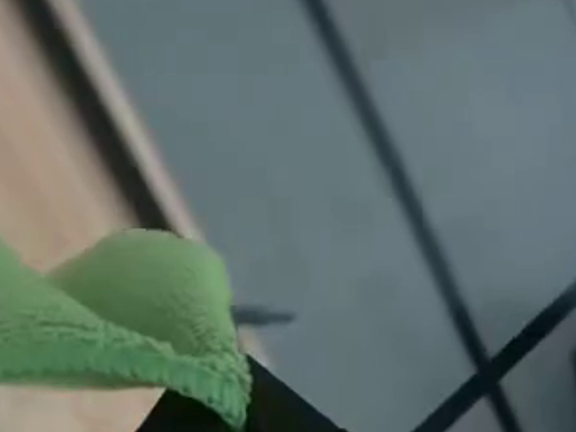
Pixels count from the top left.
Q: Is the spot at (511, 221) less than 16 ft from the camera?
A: Yes.
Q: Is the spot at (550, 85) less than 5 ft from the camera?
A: No.
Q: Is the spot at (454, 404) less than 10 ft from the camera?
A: Yes.
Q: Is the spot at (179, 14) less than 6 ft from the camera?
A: Yes.
